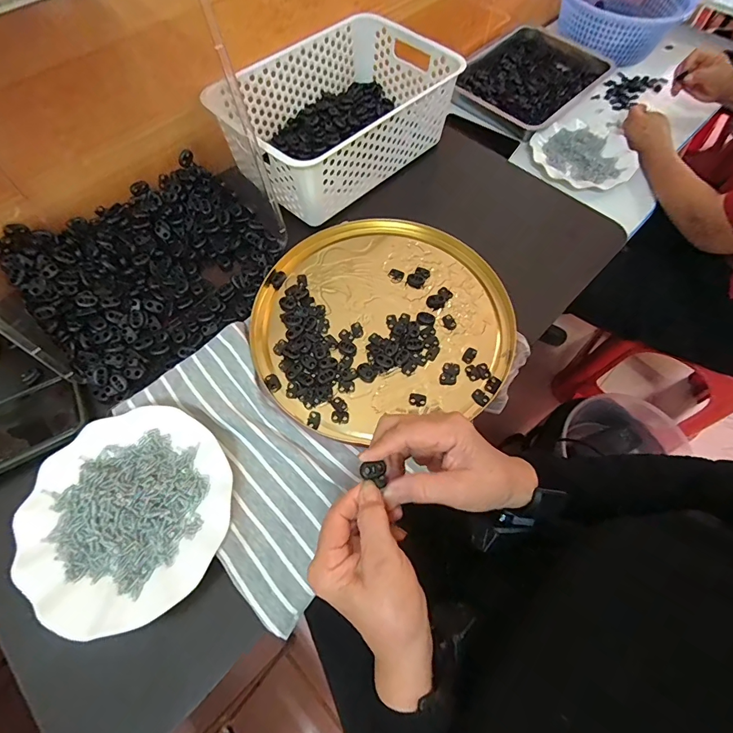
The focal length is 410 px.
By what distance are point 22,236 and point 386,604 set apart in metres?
0.518

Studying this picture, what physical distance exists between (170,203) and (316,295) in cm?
22.5

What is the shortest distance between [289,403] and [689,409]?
1.377m

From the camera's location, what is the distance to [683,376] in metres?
1.264

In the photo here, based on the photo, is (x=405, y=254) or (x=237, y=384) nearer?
(x=237, y=384)

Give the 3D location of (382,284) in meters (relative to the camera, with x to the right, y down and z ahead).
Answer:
(0.019, -0.102, 0.503)

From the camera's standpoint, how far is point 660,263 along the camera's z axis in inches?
28.95

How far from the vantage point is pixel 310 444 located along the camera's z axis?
0.419m

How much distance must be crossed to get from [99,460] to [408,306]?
0.361m

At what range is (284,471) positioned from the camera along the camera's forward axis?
0.408 m

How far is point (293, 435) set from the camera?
42.2 centimetres

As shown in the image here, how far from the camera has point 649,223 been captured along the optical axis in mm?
714

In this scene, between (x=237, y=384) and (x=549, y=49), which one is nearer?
(x=237, y=384)

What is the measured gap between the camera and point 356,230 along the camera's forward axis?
0.542 metres

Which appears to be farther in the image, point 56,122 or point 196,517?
point 56,122

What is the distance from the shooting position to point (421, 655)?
27.3 cm

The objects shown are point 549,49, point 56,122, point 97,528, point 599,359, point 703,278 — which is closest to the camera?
point 97,528

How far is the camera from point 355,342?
0.468m

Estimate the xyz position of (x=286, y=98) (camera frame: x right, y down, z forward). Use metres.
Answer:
(-0.119, -0.398, 0.595)

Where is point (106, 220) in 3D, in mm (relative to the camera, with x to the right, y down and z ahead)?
(-313, -177, 486)

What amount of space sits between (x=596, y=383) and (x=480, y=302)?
85.2cm

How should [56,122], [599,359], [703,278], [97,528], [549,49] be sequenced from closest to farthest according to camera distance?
[97,528] < [56,122] < [703,278] < [549,49] < [599,359]

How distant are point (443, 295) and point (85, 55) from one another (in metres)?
0.459
